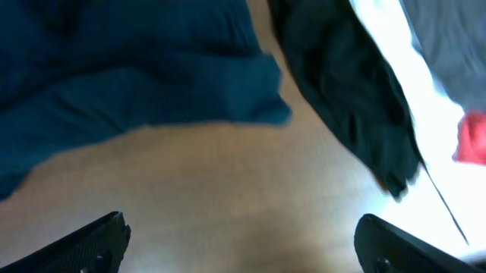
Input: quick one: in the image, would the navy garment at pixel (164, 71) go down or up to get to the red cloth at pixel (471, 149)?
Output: down
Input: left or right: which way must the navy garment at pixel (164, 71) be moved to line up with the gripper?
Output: right
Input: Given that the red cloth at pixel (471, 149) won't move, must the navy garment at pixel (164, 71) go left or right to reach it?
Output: right
